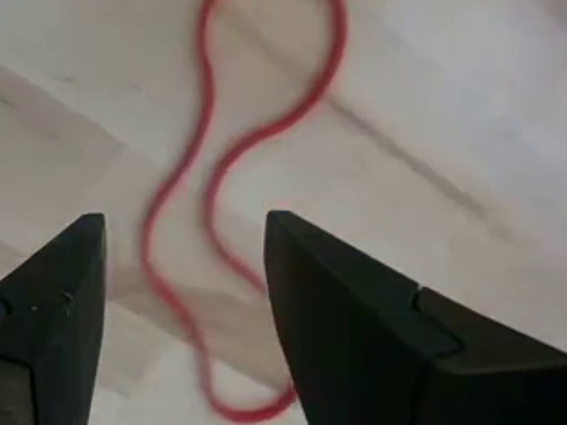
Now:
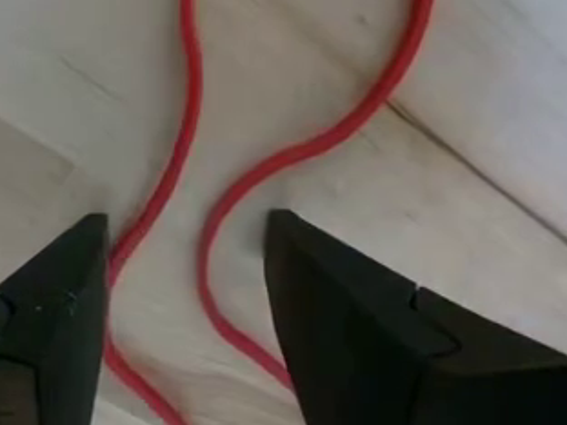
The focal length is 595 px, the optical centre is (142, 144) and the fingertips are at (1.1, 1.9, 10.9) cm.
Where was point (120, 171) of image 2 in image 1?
[157, 148]
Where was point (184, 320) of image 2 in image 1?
[197, 253]
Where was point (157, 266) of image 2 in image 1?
[179, 212]
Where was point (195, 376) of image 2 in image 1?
[203, 293]
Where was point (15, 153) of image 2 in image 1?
[87, 137]
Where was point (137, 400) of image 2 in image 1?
[163, 316]
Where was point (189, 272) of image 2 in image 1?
[200, 217]
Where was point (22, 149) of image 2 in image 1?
[92, 134]
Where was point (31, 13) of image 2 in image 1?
[102, 45]
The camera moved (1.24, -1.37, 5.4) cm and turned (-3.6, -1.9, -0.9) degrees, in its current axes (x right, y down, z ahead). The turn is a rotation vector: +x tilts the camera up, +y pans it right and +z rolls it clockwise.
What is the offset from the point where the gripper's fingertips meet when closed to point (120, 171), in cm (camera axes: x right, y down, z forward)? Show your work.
In image 1: (157, 148)
Lens distortion: small
Corrected for the turn = (157, 148) rotated by (3.6, 1.9, 0.9) degrees = (177, 111)
Shift in y = 111 − 171 = -60 px
Pixels from centre = 111 − 144 = -33 px
Depth = (focal length × move down − pixels from centre × move ahead) / shift = (595 × (-1.37) − (-33) × 5.4) / (-60) = (-815.15 − (-178.2)) / (-60) = -636.95 / (-60) = 10.6 cm
Right of the camera = (x − centre x) × depth / focal length = (120 − 142) × 10.6 / 595 = -0.4 cm
Down from the camera = (y − centre y) × depth / focal length = (171 − 144) × 10.6 / 595 = 0.5 cm
From the fingertips = (right, down, depth) − fingertips = (-0.4, 0.5, 10.6) − (1.1, 1.9, 10.9) = (-1.5, -1.4, -0.3) cm
Between the fingers? maybe
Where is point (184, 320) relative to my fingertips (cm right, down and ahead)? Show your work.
In image 1: (197, 253)
Lens distortion: small
Corrected for the turn = (197, 253) rotated by (3.6, 1.9, 0.9) degrees = (215, 216)
Shift in y = 216 − 320 = -104 px
Pixels from centre = 216 − 144 = 72 px
Depth = (focal length × move down − pixels from centre × move ahead) / shift = (595 × (-1.37) − 72 × 5.4) / (-104) = (-815.15 − 388.8) / (-104) = -1203.95 / (-104) = 11.6 cm
Right of the camera = (x − centre x) × depth / focal length = (184 − 142) × 11.6 / 595 = 0.8 cm
Down from the camera = (y − centre y) × depth / focal length = (320 − 144) × 11.6 / 595 = 3.4 cm
From the fingertips = (right, down, depth) − fingertips = (0.8, 3.4, 11.6) − (1.1, 1.9, 10.9) = (-0.3, 1.5, 0.7) cm
Between the fingers? maybe
